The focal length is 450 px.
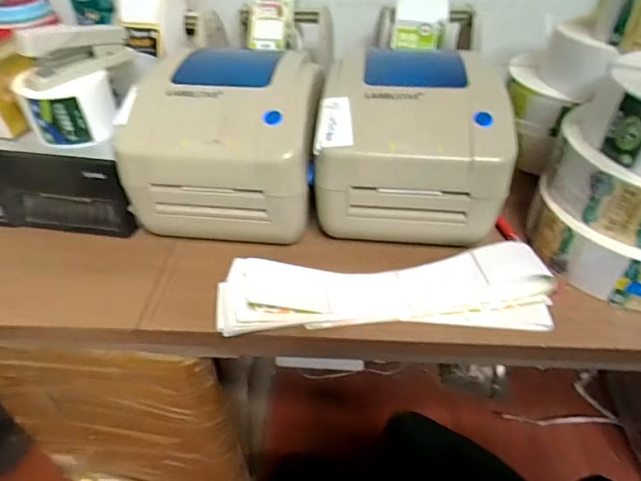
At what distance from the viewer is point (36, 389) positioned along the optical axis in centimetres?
58.7

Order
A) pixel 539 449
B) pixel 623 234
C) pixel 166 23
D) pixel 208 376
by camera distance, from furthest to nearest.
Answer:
1. pixel 539 449
2. pixel 166 23
3. pixel 208 376
4. pixel 623 234

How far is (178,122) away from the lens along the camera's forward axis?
45.5cm

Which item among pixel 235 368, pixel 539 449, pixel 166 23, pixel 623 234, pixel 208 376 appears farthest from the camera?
pixel 539 449

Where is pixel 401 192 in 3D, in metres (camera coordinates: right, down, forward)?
(0.083, -0.050, 0.467)

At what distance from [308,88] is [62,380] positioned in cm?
47.0

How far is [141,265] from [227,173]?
0.161 metres

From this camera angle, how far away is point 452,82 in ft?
1.615

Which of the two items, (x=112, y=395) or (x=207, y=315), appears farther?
(x=112, y=395)

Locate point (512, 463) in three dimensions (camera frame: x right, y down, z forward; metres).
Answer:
(0.486, 0.564, 1.147)

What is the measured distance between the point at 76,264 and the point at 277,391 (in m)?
0.761

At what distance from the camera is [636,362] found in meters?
0.465

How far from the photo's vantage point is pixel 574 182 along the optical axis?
0.467 metres

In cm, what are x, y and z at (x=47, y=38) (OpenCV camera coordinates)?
(-28.9, -21.3, 48.0)

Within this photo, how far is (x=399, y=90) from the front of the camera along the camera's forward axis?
0.473 meters

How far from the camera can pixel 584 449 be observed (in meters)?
1.119

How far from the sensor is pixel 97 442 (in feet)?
2.300

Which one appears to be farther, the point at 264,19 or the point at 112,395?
the point at 264,19

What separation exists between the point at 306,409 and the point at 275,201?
81.3cm

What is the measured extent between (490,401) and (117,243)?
103.6 cm

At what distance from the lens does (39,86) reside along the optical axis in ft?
1.625

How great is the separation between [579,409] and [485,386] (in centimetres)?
34.3

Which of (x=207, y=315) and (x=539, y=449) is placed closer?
(x=207, y=315)
